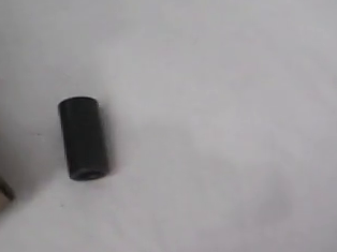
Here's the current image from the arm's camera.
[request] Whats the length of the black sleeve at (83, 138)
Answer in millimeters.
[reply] It's about 40 millimeters long.
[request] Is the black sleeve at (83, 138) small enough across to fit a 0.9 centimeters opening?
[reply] no
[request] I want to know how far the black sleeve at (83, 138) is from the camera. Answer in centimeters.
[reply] Close to 25 centimeters.
